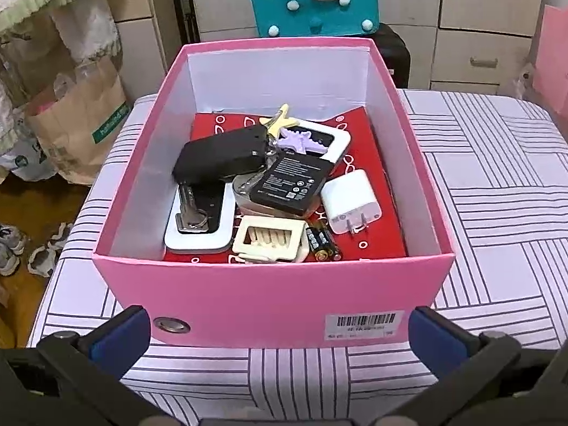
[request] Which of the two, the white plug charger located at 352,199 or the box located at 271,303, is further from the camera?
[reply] The white plug charger
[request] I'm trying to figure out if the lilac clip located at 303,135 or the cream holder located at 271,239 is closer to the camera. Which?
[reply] The cream holder
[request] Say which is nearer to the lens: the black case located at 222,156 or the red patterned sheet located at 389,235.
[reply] The red patterned sheet
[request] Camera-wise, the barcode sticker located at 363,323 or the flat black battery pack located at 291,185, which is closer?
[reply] The barcode sticker
